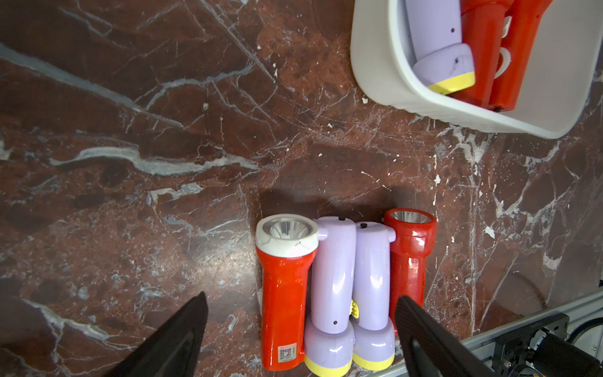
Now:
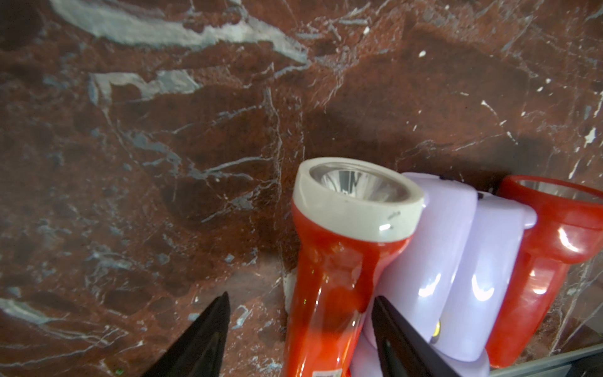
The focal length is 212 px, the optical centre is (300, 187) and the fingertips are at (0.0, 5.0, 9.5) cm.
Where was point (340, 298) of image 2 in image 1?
[286, 295]
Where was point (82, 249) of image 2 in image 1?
[134, 286]
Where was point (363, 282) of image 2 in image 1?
[296, 282]
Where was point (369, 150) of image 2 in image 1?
[300, 207]
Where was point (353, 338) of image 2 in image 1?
[299, 321]
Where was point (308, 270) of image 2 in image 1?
[266, 280]
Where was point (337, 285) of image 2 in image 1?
[282, 287]
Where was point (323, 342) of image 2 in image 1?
[281, 325]
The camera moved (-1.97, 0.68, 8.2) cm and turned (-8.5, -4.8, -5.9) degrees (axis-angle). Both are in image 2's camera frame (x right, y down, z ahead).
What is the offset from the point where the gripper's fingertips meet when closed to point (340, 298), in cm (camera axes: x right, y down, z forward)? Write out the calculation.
Match in image 1: (286, 295)
Lens distortion: small
Without the rotation = (286, 295) rotated by (8.5, 4.8, 5.9) degrees = (295, 257)
Parallax in x = 295 − 340 = -45 px
Pixels from centre = 295 − 300 = -5 px
Depth = (focal length × move right − pixels from centre × move ahead) ÷ parallax = (212 × (-1.97) − (-5) × 8.2) ÷ (-45) = (-417.64 − (-41)) ÷ (-45) = -376.64 ÷ (-45) = 8.4 cm
Right of the camera ≈ 1.6 cm
Down from the camera ≈ 4.1 cm
Offset = (right, down, depth) − fingertips = (1.6, 4.1, 8.4) − (0.0, 5.0, 9.5) = (1.6, -0.9, -1.1) cm
Would closing now pinch that exact spot? maybe
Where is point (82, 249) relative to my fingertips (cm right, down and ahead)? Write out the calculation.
Match in image 1: (134, 286)
Lens distortion: small
Without the rotation = (134, 286) rotated by (8.5, 4.8, 5.9) degrees = (161, 231)
Parallax in x = 161 − 82 = 79 px
Pixels from centre = 161 − 300 = -139 px
Depth = (focal length × move right − pixels from centre × move ahead) ÷ parallax = (212 × (-1.97) − (-139) × 8.2) ÷ 79 = (-417.64 − (-1139.8)) ÷ 79 = 722.16 ÷ 79 = 9.1 cm
Right of the camera ≈ -9.5 cm
Down from the camera ≈ 2.5 cm
Offset = (right, down, depth) − fingertips = (-9.5, 2.5, 9.1) − (0.0, 5.0, 9.5) = (-9.5, -2.5, -0.4) cm
Would closing now pinch that exact spot? no
